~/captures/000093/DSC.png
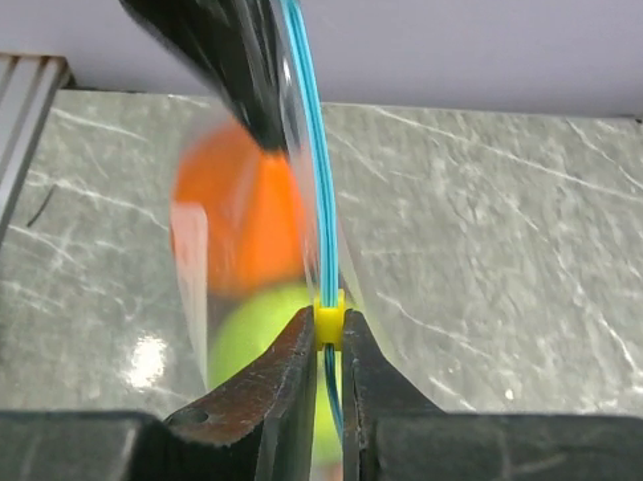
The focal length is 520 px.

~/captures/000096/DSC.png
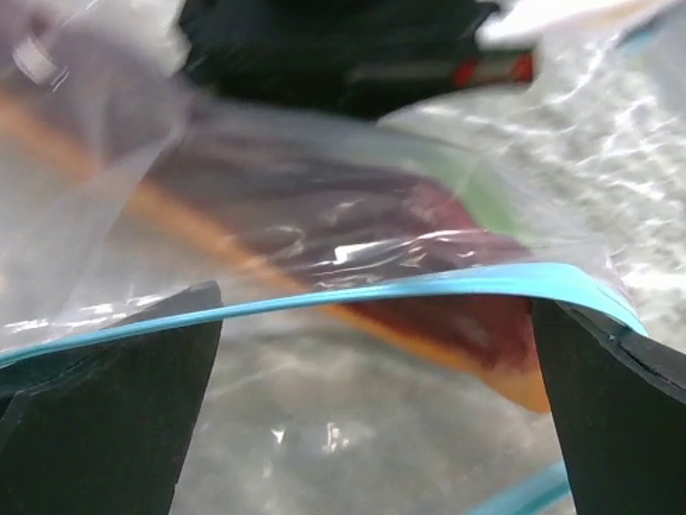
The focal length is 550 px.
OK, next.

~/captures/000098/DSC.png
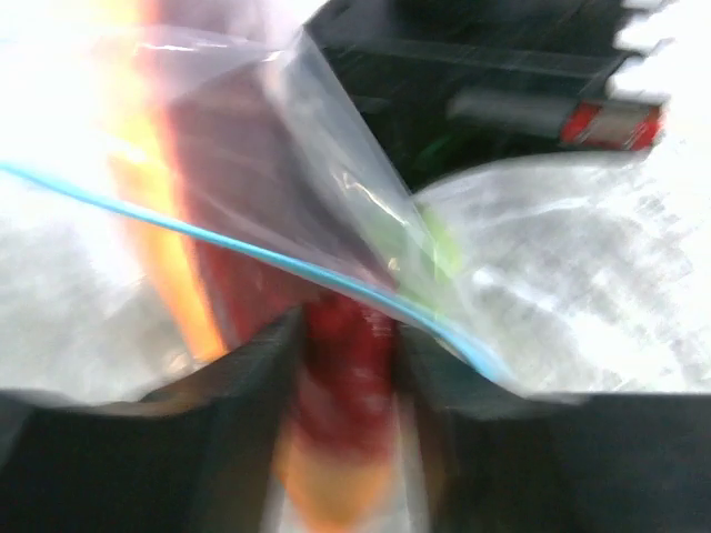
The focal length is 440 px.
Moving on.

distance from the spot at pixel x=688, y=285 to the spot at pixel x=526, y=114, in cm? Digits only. 18.6
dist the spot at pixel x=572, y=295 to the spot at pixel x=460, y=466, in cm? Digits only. 19.5
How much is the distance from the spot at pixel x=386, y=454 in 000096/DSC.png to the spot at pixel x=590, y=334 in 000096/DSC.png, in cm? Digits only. 14.0
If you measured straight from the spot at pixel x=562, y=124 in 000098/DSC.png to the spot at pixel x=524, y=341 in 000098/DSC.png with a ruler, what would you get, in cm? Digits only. 13.3
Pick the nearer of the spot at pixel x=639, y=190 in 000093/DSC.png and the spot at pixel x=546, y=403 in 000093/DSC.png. spot at pixel x=546, y=403 in 000093/DSC.png
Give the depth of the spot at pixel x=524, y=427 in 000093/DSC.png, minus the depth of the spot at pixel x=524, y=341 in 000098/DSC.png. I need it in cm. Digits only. -18.3
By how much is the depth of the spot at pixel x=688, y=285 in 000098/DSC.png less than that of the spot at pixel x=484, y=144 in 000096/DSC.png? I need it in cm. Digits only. 4.7
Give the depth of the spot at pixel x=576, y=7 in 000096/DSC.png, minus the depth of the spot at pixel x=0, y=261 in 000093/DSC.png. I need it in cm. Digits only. -33.4
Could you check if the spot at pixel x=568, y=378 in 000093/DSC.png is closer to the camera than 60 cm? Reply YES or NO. YES.
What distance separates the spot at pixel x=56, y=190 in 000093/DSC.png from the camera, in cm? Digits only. 49.5
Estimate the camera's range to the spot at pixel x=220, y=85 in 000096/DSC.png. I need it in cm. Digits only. 15.4
